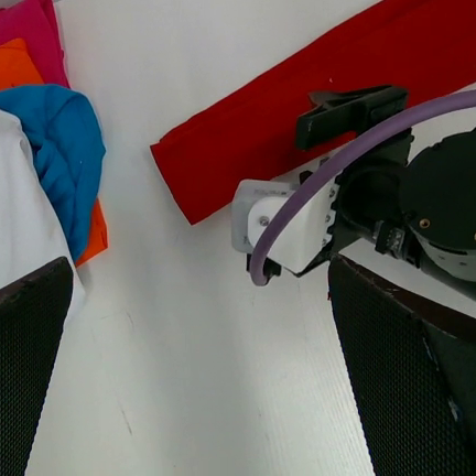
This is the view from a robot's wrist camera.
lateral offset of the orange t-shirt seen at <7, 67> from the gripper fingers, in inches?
8.2 inches left or so.

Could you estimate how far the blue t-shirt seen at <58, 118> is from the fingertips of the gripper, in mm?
That's about 346 millimetres.

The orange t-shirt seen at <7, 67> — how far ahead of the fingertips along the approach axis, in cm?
33.6 centimetres in the pointing direction.

